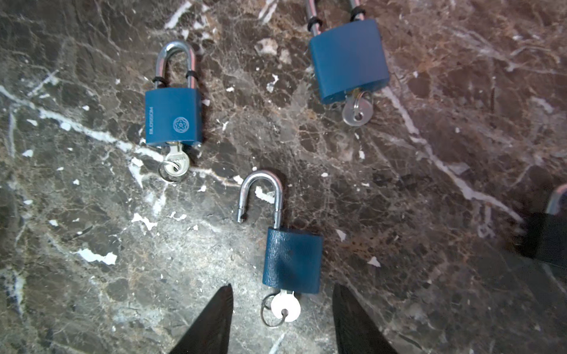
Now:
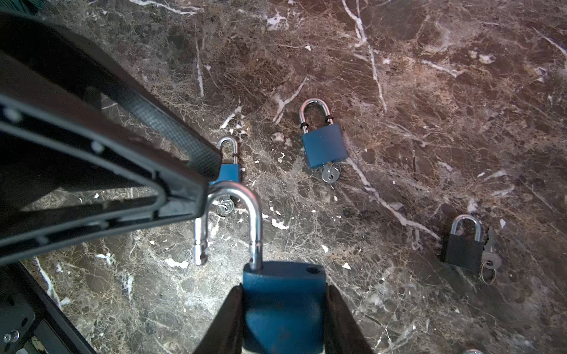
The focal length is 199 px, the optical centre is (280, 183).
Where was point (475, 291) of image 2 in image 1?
[566, 298]
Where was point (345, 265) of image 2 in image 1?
[371, 260]
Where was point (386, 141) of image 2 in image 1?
[449, 60]
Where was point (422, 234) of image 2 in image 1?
[496, 213]
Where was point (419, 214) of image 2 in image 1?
[494, 181]
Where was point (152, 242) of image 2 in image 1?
[54, 223]
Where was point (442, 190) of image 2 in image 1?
[534, 143]
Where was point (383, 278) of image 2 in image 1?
[429, 280]
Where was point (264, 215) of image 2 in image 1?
[242, 180]
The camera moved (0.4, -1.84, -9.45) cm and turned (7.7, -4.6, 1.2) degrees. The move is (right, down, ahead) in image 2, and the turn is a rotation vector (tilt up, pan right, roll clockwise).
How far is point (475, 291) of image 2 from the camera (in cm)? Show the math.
In image 1: (566, 298)
Lens distortion: small, but non-square pixels can throw off triangulation
Depth by eye ≈ 19.9 cm
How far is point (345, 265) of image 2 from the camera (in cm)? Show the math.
In image 1: (371, 260)
Lens distortion: small
With the camera's turn undone = (371, 260) rotated by (-7.7, 4.6, -1.2) degrees = (400, 295)
Parallax in x = 400 - 345 = 55 px
Pixels from centre = 400 - 280 = 120 px
Depth = (focal length × move right - pixels from centre × move ahead) / parallax = (199 × 0.4 - 120 × (-9.45)) / 55 = (79.6 - (-1134)) / 55 = 1213.6 / 55 = 22.1 cm
